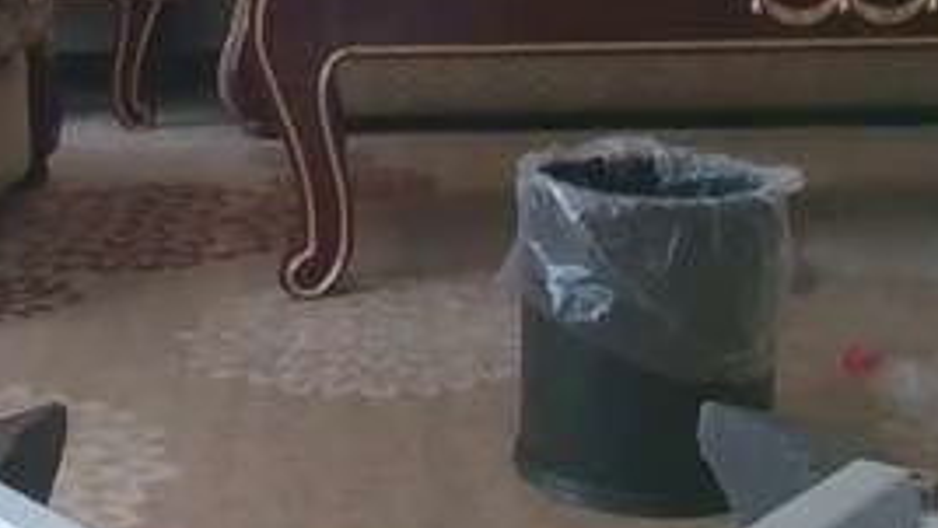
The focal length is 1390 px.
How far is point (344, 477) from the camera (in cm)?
119.3
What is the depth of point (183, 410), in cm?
136.2
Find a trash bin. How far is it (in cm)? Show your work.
Location: (649, 246)
Endpoints: (522, 311), (775, 344)
Span in the image = √((775 - 522)² + (344 - 311)²) = 255 px
True span ≈ 20.9 cm
Distance from the camera = focal length · true span / span in the image = 1390 · 20.9 / 255 = 113.9 cm
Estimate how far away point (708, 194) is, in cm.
125.6
